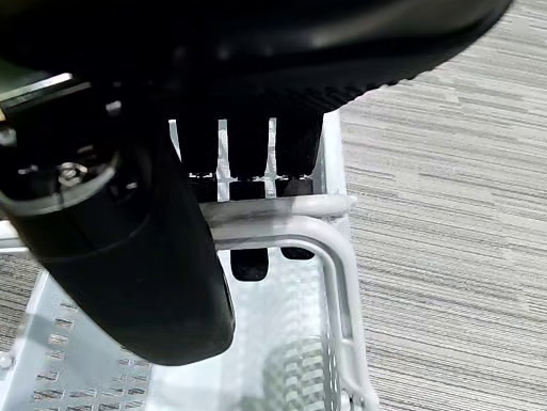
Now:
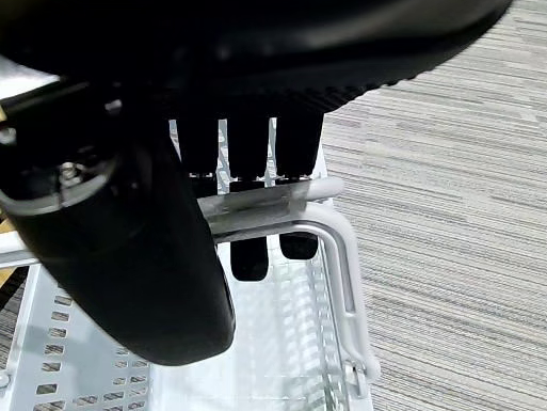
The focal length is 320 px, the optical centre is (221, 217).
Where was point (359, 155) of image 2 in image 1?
hidden
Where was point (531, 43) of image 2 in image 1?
hidden
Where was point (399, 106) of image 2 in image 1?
hidden
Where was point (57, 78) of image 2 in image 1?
on the gripper
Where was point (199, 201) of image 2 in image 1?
on the gripper
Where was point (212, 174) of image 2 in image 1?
on the gripper
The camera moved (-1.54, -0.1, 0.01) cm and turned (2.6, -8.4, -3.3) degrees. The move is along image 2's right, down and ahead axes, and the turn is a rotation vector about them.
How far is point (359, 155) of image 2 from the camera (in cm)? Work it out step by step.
Same point in image 1: hidden, so can't triangulate
Depth by eye: about 92.2 cm
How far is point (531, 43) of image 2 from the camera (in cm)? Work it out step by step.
Same point in image 1: hidden, so can't triangulate
Depth by eye: about 126.6 cm
